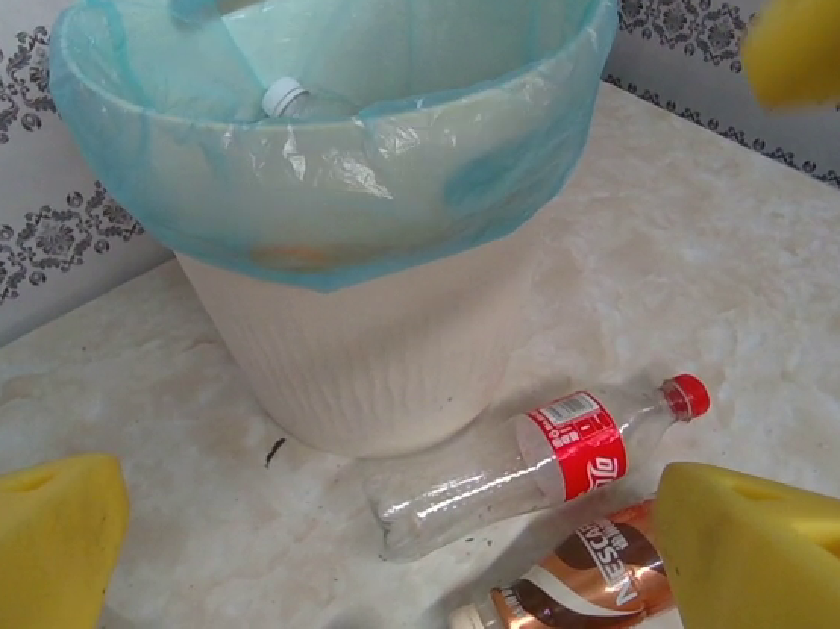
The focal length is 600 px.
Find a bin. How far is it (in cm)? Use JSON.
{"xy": [367, 340], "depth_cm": 31.2}
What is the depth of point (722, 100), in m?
0.72
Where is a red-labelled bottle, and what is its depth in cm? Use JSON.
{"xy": [549, 458], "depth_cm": 37.0}
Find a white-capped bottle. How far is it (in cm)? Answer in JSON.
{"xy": [290, 94], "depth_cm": 44.3}
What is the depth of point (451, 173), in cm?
22.5
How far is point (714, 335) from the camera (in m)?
0.49
